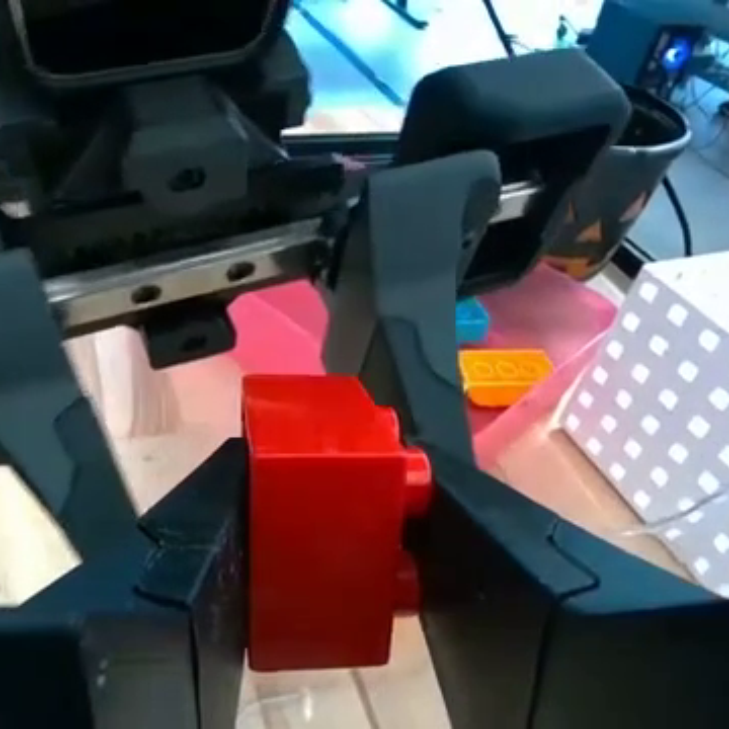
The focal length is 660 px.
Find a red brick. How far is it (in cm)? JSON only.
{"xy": [318, 515], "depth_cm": 8.3}
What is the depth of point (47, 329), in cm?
10.4
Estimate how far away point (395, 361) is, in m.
0.117
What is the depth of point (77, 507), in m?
0.101
